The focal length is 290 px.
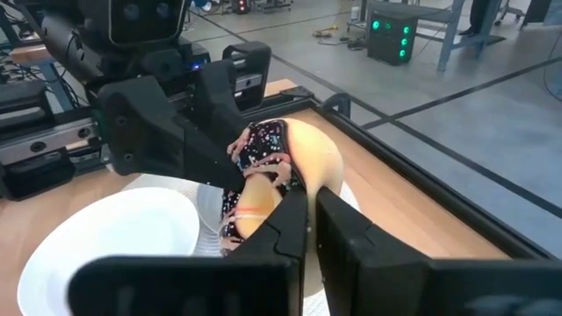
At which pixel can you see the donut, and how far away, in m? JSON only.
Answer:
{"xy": [264, 197], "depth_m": 0.123}

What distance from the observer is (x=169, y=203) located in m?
0.404

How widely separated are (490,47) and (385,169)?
3.977m

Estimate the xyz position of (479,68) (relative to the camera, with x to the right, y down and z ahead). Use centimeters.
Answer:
(205.0, -91.2, 291.3)

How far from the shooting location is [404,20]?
116.52 inches

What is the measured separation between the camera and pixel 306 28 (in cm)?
469.1

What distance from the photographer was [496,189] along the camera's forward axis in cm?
155.5

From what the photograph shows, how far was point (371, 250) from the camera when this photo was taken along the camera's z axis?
61mm

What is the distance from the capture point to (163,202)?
0.408m

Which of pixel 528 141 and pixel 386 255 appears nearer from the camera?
pixel 386 255

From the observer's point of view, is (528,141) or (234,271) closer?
(234,271)

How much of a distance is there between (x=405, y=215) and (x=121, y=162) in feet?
1.104

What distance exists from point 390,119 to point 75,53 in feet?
7.558

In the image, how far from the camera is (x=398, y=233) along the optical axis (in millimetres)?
351

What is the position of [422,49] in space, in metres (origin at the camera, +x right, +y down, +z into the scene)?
(1.717, -1.286, 3.409)

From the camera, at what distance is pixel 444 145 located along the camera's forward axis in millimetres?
1923

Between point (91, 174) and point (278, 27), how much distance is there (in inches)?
193.27

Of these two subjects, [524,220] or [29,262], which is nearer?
[29,262]
